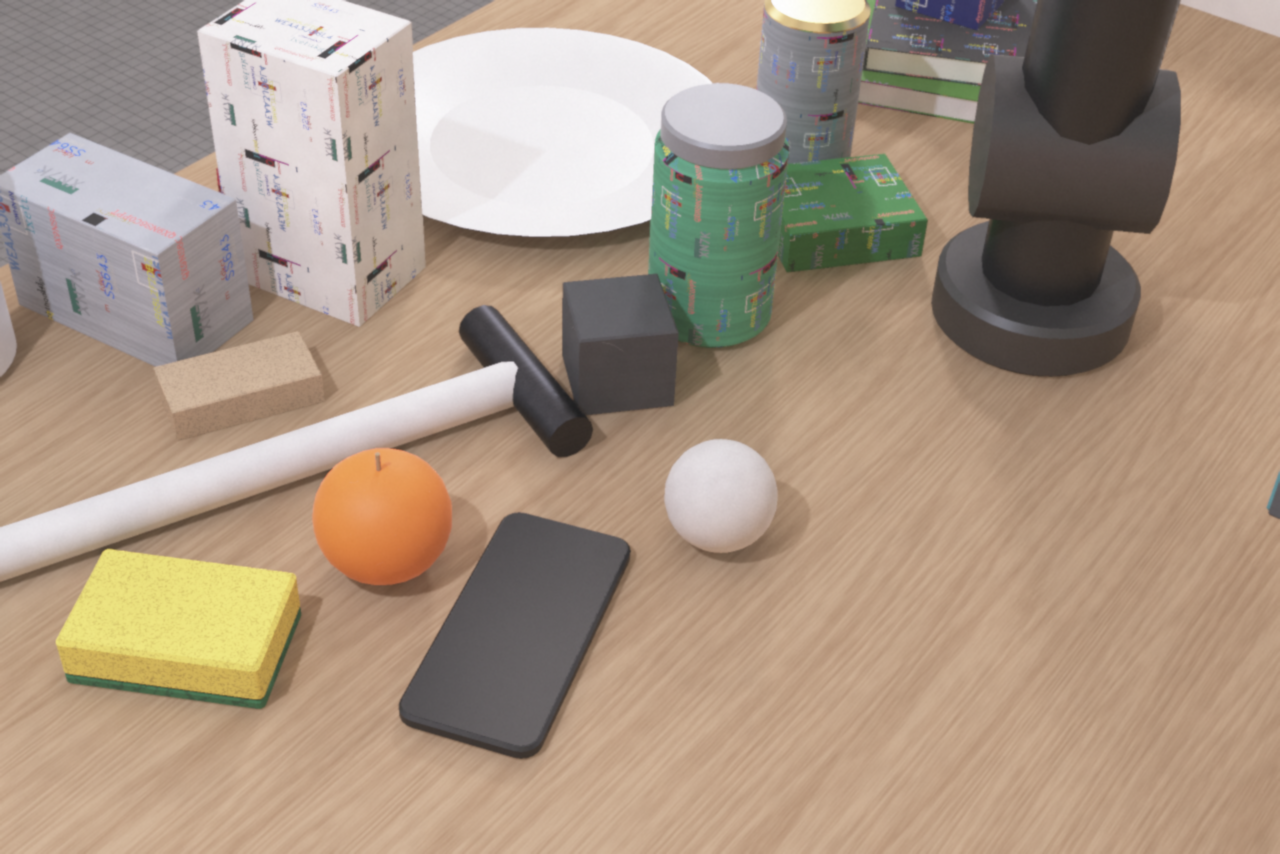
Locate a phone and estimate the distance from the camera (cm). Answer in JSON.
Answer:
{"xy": [516, 636], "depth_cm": 81.1}

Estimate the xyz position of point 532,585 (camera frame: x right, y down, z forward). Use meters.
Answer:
(-0.053, 0.077, 0.836)

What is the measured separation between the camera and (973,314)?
0.97 m

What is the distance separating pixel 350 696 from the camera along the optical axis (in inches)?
31.14

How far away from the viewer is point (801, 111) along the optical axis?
3.531ft

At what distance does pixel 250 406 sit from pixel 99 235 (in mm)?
121

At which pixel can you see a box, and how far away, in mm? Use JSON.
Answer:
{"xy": [319, 149], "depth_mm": 925}

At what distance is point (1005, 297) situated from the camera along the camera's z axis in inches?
38.66

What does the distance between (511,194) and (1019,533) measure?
0.41m

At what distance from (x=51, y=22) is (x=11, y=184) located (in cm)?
237.8

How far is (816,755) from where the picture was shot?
0.78 meters

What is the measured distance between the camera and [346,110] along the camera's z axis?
90.6 centimetres

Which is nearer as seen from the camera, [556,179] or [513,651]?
[513,651]

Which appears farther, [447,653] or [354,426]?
[354,426]

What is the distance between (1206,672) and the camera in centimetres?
82.0

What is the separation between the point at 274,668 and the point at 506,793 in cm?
12.6

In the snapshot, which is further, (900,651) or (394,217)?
(394,217)

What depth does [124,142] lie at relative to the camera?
283.2 cm

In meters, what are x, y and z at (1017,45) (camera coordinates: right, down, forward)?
(0.265, -0.268, 1.201)
